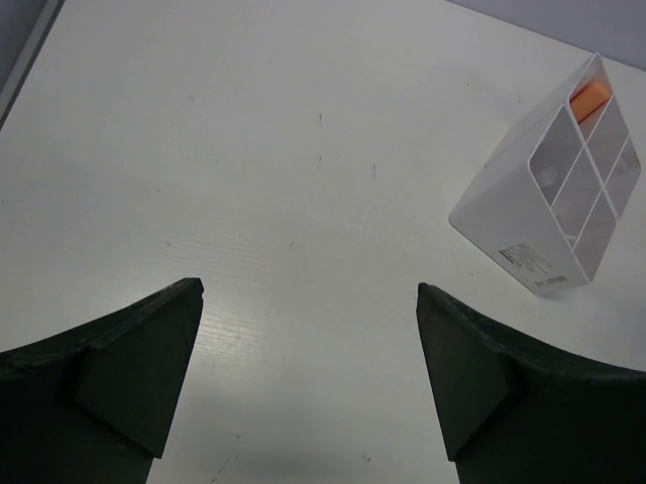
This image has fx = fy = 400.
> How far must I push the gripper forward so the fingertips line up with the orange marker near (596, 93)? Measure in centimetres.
31.5 cm
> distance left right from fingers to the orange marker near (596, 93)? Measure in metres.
Right: 0.297 m
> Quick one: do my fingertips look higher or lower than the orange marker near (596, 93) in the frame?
Lower
